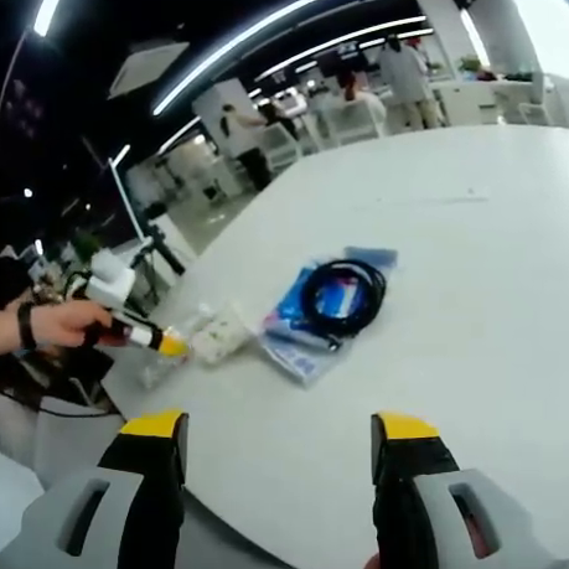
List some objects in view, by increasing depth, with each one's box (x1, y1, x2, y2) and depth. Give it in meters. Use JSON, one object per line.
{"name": "coiled black cable", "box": [300, 259, 387, 338], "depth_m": 0.314}
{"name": "blue plastic package", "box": [259, 247, 397, 386], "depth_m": 0.324}
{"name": "white plastic part", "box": [84, 249, 136, 310], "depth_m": 0.327}
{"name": "white plastic part", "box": [190, 304, 254, 363], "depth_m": 0.355}
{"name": "white chair", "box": [324, 100, 386, 146], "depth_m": 2.015}
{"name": "white chair", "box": [259, 123, 302, 175], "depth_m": 2.703}

